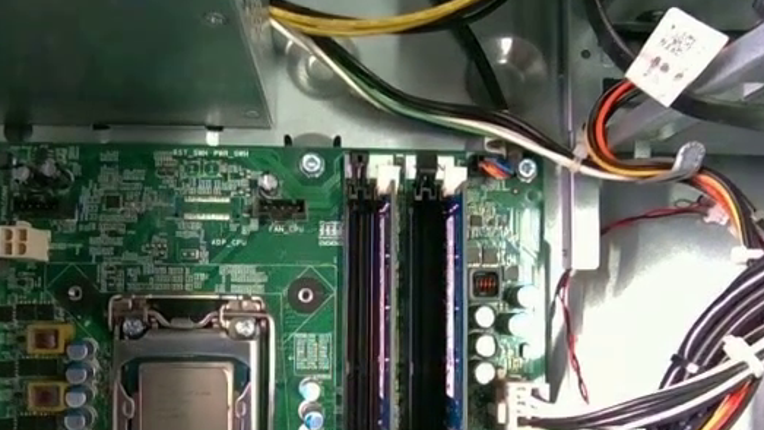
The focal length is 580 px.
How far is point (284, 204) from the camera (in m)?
0.192
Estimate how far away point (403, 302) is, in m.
0.188
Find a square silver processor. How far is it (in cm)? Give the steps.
Location: (186, 397)
Opposite edges: (138, 413), (232, 413)
Span in pixels = 232 - 138 = 94 px
Physical span ≈ 3.0 cm
Distance from the camera = focal length × physical span / span in pixels = 580 × 3.0 / 94 = 18.5 cm
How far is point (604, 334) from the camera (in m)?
0.210
